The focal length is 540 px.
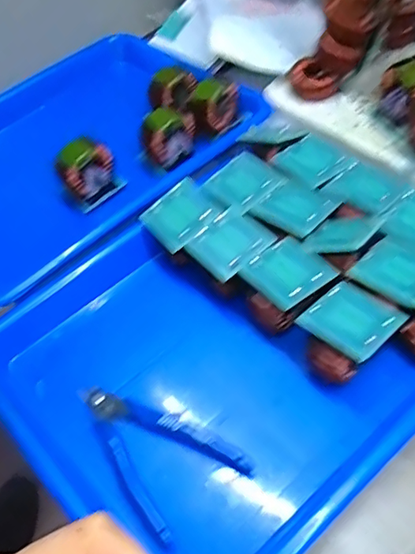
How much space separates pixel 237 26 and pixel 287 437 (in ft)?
1.30

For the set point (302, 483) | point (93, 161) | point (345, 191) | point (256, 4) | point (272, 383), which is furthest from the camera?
point (256, 4)

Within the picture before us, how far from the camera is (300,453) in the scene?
0.33 m

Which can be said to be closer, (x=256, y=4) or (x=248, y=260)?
(x=248, y=260)

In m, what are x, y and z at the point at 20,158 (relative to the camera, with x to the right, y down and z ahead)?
(-0.211, -0.134, 0.607)

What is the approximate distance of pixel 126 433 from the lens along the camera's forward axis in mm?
344

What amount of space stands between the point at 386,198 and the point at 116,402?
0.773ft

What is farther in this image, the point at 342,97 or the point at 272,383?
the point at 342,97

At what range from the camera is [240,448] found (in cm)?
32.5

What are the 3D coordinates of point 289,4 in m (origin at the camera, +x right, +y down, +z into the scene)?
(0.089, -0.298, 0.614)

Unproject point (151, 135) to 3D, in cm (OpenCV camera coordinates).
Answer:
(-4.9, -12.4, 48.1)

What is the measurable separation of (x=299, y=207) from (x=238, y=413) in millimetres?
155

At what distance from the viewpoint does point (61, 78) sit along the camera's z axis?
2.009ft

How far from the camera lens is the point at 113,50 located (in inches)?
24.90

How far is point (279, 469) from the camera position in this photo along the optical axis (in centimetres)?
32.0

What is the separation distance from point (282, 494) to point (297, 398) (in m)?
0.07

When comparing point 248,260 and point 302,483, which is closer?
point 302,483

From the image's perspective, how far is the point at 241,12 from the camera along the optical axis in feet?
1.87

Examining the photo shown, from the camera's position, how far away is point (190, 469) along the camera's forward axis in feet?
1.07

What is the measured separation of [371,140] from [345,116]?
0.145ft

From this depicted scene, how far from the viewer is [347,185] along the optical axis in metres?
0.41

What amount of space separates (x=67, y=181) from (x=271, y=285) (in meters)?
0.21

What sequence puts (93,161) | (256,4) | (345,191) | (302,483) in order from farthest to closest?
(256,4) > (93,161) > (345,191) > (302,483)
